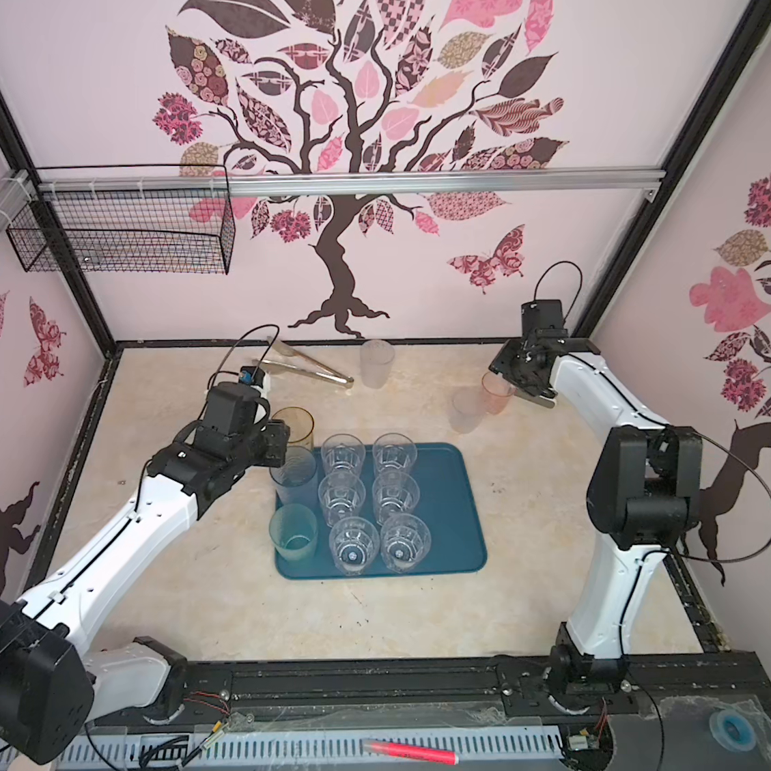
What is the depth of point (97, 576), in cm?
44.7
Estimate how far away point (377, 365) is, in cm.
112.6
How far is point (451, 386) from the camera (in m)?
1.15
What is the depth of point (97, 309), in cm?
116.6
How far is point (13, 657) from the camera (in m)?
0.44
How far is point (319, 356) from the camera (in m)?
1.20
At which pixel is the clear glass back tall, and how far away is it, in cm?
(377, 356), 112.3 cm
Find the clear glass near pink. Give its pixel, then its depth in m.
(343, 453), 1.008 m
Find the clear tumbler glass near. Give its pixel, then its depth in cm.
(392, 493), 94.2 cm
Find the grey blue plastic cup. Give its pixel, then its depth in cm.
(293, 484), 92.6 cm
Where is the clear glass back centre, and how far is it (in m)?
(405, 540), 0.898 m
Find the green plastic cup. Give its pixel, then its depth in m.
(293, 527), 0.868 m
